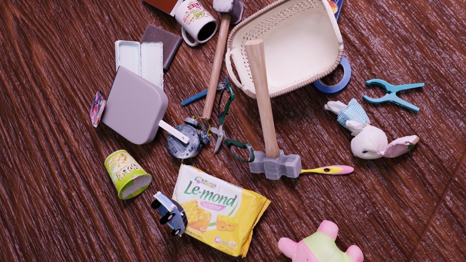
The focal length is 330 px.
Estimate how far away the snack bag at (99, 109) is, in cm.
92.9
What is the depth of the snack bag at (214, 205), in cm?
82.6
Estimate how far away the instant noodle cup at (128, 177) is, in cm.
90.2
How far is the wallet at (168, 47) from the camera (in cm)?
93.5
